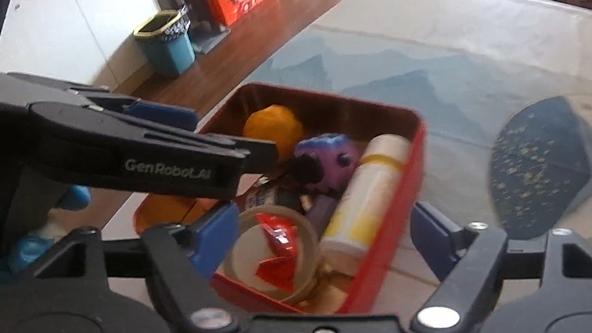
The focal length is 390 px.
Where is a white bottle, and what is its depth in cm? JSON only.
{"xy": [349, 235], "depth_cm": 24.5}
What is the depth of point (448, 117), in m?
0.381
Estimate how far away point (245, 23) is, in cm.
225.0
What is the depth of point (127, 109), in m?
0.204
